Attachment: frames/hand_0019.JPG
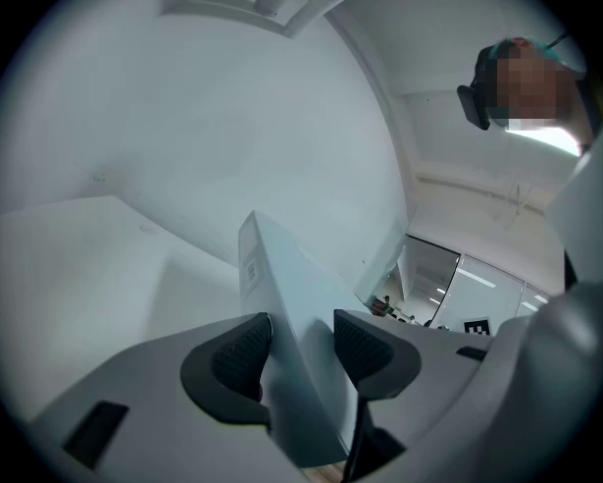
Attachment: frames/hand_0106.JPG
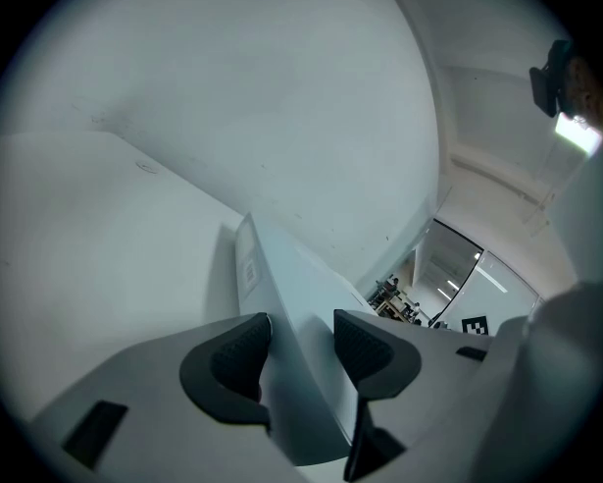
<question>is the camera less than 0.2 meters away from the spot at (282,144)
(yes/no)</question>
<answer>No.</answer>
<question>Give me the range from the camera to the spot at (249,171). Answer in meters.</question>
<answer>Depth: 0.519 meters.</answer>
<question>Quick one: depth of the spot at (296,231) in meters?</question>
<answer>Maybe 0.794 meters.</answer>
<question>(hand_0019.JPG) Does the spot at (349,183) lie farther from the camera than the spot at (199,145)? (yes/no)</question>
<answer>Yes.</answer>
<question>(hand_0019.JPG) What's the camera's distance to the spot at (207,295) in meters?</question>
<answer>Around 0.475 meters.</answer>
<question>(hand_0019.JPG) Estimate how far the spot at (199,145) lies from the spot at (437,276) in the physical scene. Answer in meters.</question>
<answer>I'd say 5.822 meters.</answer>
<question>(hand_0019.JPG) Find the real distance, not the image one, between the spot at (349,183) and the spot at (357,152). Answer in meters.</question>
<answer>Estimated: 0.226 meters.</answer>
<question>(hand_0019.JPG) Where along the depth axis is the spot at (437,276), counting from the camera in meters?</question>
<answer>Somewhere near 3.611 meters.</answer>
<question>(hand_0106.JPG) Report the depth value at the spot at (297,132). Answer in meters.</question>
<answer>It's roughly 0.505 meters from the lens.</answer>
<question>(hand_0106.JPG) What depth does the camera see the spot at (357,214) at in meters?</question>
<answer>Estimated at 0.939 meters.</answer>
